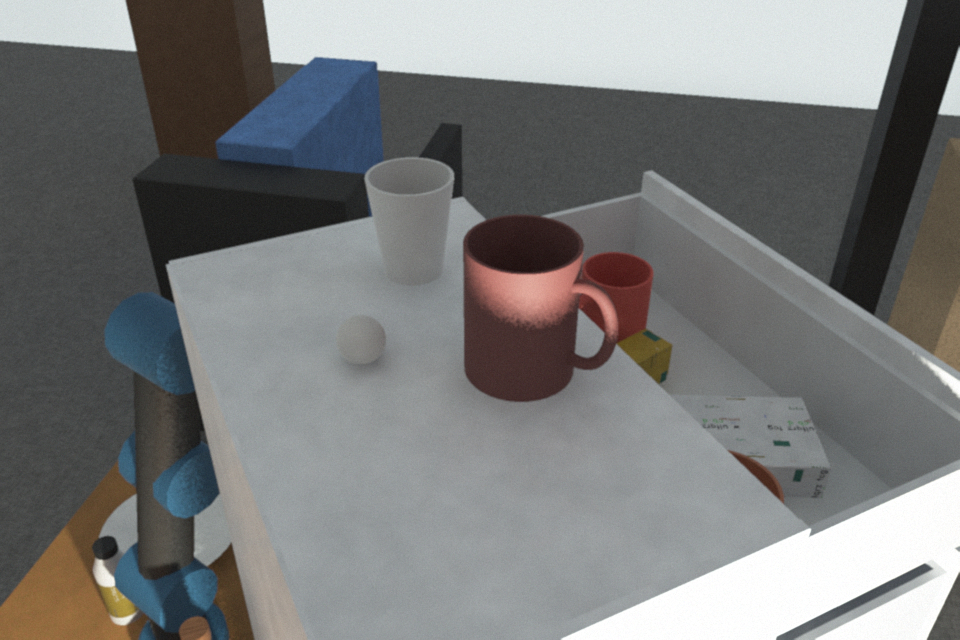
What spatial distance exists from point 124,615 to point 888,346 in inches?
40.07

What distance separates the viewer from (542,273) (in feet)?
1.973

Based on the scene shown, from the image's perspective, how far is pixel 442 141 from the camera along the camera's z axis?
3234 mm

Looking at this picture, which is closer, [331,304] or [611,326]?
[611,326]

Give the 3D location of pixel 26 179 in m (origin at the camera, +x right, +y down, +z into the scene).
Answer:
(-2.215, -0.686, 4.240)

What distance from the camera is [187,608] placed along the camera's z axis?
1067 millimetres

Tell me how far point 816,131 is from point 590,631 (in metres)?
4.776

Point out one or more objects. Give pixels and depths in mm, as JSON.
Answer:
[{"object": "cup", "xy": [411, 217], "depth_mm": 751}]

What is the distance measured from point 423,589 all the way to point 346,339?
22.7 cm

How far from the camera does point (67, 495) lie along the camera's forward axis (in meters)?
2.523

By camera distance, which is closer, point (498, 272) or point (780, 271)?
point (498, 272)

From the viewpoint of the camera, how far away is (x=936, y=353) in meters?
1.961

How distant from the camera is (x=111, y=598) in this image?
1163 mm

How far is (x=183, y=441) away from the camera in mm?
982

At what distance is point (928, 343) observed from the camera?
2006mm

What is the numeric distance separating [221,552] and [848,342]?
3.009ft

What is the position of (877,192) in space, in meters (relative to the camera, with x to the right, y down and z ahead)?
(1.219, -0.391, 2.662)

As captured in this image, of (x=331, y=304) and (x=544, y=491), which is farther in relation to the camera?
(x=331, y=304)
